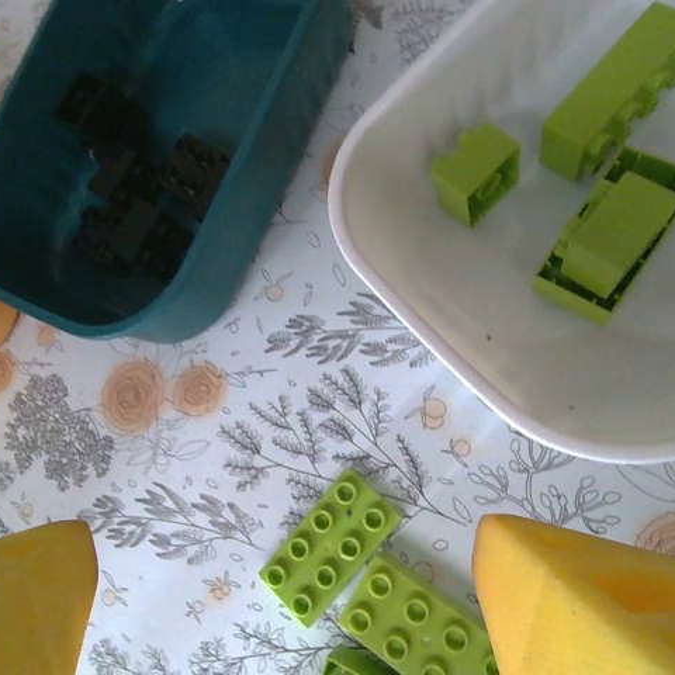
To line the gripper up with the teal bin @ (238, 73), it needs to move 0.9 inches to the left.
The gripper's remaining advance to be level with the teal bin is 11.5 inches.
The up/down offset of the teal bin from the tool axis, in the gripper frame, is 3.0 inches up.
The lateral shift required before the jaws line up with the studs-up lime brick @ (350, 521) is 1.2 inches to the right.
